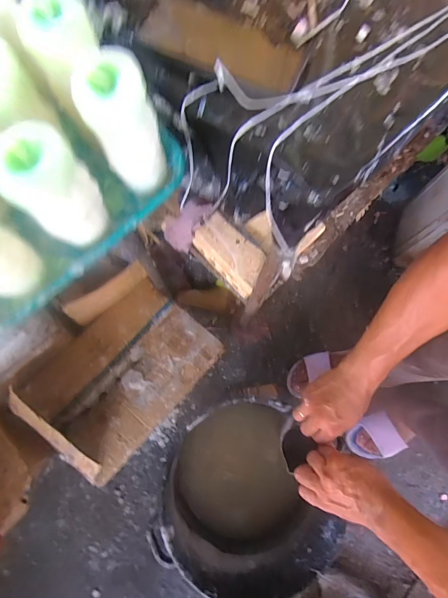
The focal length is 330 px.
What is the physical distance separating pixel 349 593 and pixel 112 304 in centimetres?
97.3

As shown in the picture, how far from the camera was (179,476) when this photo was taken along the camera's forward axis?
88.9 centimetres

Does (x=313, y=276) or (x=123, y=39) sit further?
(x=313, y=276)

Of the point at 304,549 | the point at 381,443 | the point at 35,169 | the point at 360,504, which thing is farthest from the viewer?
the point at 381,443

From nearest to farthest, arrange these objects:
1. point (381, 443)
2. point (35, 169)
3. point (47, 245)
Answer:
point (35, 169)
point (47, 245)
point (381, 443)

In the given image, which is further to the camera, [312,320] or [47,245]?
[312,320]

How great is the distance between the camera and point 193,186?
441 millimetres

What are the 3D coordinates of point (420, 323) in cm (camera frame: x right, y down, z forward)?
(24.4, 3.1, 41.3)

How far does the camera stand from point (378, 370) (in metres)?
0.454

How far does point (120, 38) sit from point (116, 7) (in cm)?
2.6

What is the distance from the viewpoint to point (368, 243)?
1150mm

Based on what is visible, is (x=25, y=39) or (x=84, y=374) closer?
(x=25, y=39)

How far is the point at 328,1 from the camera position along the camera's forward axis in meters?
0.355

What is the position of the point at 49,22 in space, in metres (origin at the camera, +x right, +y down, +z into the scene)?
(-0.127, -0.201, 0.246)

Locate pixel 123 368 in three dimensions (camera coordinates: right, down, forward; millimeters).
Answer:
(-257, 178, 851)

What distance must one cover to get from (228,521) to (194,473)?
14.4cm

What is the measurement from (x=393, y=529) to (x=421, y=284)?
0.976 feet

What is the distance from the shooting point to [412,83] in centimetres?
33.1

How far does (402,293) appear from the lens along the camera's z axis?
1.354 feet

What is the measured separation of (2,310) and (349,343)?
1.022m

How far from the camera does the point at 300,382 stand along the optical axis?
38.52 inches

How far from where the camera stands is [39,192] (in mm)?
231

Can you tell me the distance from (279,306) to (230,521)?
609 mm
